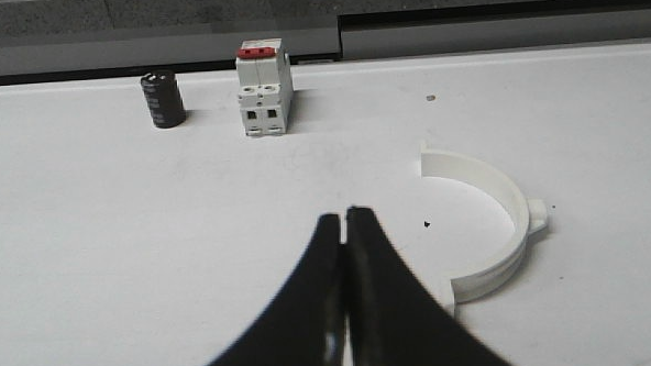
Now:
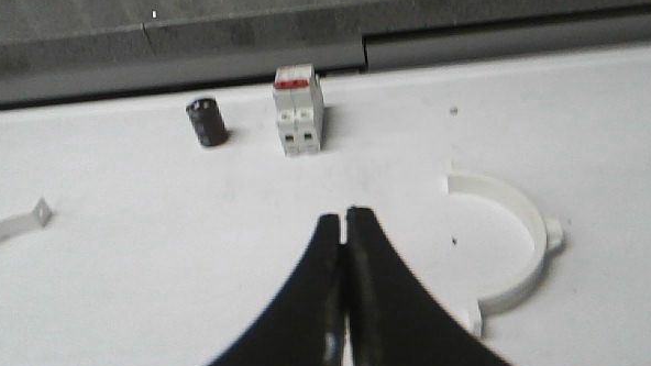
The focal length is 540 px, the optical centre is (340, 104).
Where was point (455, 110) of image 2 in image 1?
[432, 97]
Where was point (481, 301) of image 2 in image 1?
[454, 282]
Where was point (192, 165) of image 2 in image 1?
[144, 143]
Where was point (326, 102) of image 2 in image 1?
[295, 86]
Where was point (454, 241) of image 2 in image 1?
[427, 223]
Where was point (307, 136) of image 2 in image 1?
[271, 113]
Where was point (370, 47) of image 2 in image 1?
[344, 34]
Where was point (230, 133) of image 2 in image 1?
[188, 114]
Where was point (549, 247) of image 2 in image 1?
[531, 229]
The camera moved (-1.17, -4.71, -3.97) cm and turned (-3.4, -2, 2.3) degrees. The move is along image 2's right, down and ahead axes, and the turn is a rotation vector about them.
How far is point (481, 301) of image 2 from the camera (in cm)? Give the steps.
Match in image 1: (454, 282)
Lens distortion: small
With the camera's turn undone = (454, 282) rotated by (3.4, 2, -2.3) degrees = (478, 243)
Shift in y = 243 - 301 = -58 px
Pixels from centre = 243 - 104 = 139 px
Depth = (focal length × move down - pixels from centre × move ahead) / shift = (540 × (-4.71) - 139 × (-3.97)) / (-58) = (-2543.4 - (-551.83)) / (-58) = -1991.57 / (-58) = 34.3 cm
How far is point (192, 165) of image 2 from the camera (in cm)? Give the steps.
Match in image 1: (144, 143)
Lens distortion: small
With the camera's turn undone = (144, 143) rotated by (3.4, 2, -2.3) degrees = (167, 118)
Shift in y = 118 - 165 = -47 px
Pixels from centre = 118 - 104 = 14 px
Depth = (focal length × move down - pixels from centre × move ahead) / shift = (540 × (-4.71) - 14 × (-3.97)) / (-47) = (-2543.4 - (-55.58)) / (-47) = -2487.82 / (-47) = 52.9 cm
